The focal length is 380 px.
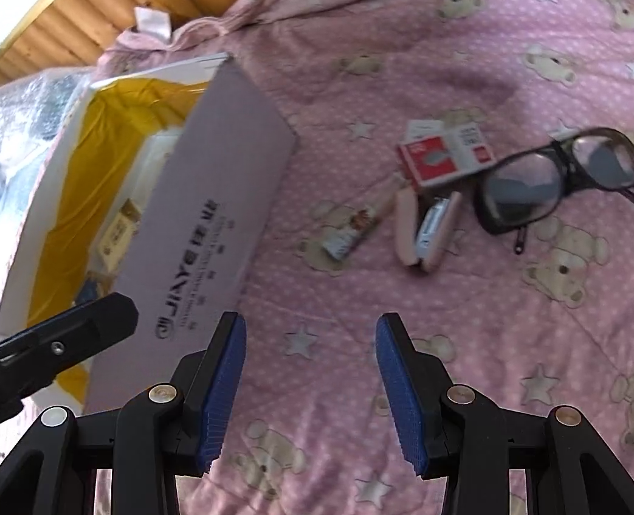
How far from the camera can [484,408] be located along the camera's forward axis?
7.4 cm

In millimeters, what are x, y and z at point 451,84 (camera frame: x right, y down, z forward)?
(118, -147, 284)

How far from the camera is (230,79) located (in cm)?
24.5

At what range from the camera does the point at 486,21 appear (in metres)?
0.271

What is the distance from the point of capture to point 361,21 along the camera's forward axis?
32.8 cm

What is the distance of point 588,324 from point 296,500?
239mm

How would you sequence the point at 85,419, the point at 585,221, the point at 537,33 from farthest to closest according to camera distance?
the point at 537,33
the point at 585,221
the point at 85,419

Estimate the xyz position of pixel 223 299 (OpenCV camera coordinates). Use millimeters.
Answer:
(-76, 35, 299)

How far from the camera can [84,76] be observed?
55.7 centimetres

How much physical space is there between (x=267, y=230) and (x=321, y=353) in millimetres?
120

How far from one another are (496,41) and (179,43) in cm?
41.9

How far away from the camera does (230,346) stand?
0.341ft

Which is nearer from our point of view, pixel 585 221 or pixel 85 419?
pixel 85 419

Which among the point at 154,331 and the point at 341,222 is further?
the point at 341,222

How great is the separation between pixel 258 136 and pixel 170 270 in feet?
0.424

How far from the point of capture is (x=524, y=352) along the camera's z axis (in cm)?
21.2

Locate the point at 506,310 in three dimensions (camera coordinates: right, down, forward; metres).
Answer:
(0.126, 0.037, 0.226)

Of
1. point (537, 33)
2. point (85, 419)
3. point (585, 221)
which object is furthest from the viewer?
point (537, 33)

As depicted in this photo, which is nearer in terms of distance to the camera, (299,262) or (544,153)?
(544,153)

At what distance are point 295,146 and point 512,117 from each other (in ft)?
0.658

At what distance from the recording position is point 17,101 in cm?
60.0

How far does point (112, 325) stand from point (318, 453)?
18.3 centimetres

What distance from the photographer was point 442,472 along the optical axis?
0.069 m
